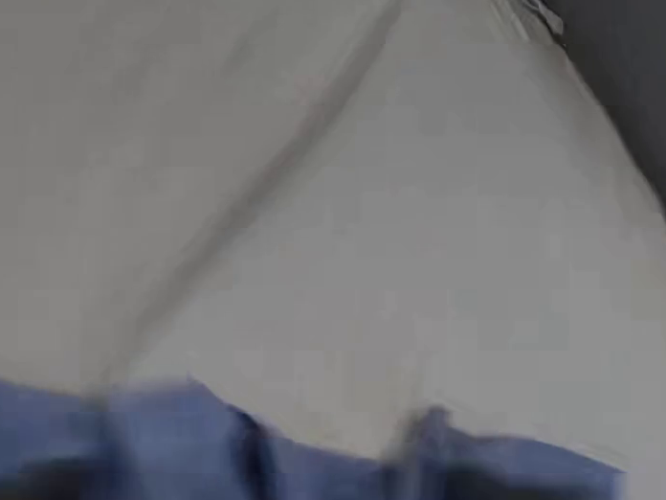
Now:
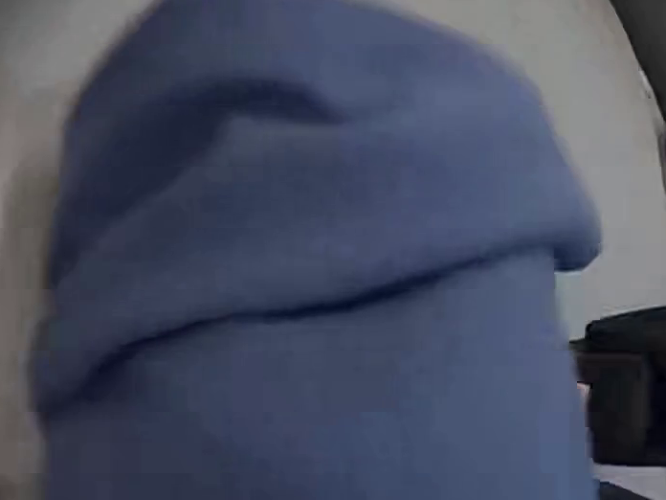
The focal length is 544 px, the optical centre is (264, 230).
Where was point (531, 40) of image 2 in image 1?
[538, 276]
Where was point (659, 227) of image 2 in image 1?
out of view
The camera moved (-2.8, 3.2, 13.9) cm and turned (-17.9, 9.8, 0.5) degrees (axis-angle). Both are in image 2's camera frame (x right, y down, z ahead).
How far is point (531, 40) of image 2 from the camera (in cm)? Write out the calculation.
Match in image 1: (538, 276)
Lens distortion: too large to triangulate
Depth ≈ 37.5 cm
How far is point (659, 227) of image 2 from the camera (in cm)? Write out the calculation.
Match in image 1: out of view, so can't triangulate
Depth ≈ 50.3 cm
